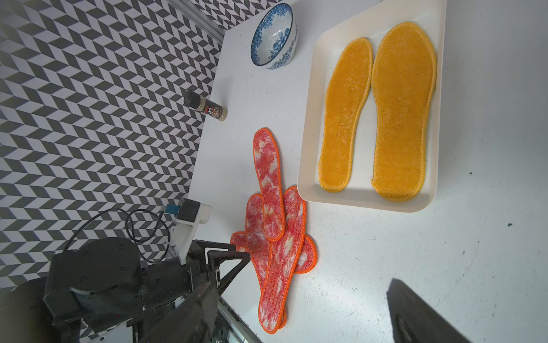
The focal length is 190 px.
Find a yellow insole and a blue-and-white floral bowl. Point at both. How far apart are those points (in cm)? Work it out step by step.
Yellow insole: at (349, 85), depth ≈ 31.1 cm
Blue-and-white floral bowl: at (274, 37), depth ≈ 43.7 cm
Gap in the image plane ≈ 20.4 cm
Depth gap = 43.7 - 31.1 = 12.6 cm
Straight-line distance = sqrt(gap in the image plane^2 + depth gap^2) = sqrt(20.4^2 + 12.6^2) = 24.0 cm
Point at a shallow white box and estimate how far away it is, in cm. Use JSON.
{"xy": [370, 25], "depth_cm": 29.7}
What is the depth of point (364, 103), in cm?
29.4
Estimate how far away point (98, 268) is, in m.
0.21
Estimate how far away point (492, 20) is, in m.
0.22
